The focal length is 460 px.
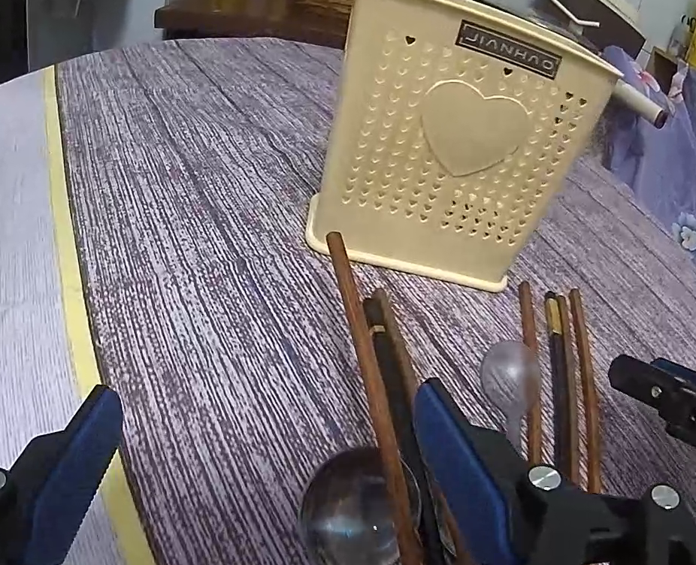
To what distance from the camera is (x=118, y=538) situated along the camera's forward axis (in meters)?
0.127

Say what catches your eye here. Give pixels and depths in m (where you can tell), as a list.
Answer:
- counter (191, 181): 0.287 m
- dark chopsticks (397, 399)
- large spoon (350, 519): 0.141 m

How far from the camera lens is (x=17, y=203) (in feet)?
0.745

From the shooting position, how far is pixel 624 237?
40.6 centimetres

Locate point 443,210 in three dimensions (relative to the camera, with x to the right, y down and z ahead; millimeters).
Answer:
(53, -38, 247)

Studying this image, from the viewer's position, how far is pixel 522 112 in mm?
202

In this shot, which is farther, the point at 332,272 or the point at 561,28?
the point at 561,28

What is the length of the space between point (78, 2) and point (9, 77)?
174 millimetres

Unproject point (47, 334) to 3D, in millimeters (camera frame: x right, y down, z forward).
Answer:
(-133, 25, 175)

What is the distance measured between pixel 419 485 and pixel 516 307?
14.5 centimetres

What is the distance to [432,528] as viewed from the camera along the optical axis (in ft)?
0.525

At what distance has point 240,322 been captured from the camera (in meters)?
0.214

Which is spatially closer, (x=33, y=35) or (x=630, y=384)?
(x=630, y=384)

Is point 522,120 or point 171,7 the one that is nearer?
point 522,120

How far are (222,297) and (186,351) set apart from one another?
3.8 cm

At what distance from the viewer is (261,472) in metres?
0.163

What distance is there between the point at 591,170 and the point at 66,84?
61.1 centimetres

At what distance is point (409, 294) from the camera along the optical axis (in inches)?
10.26
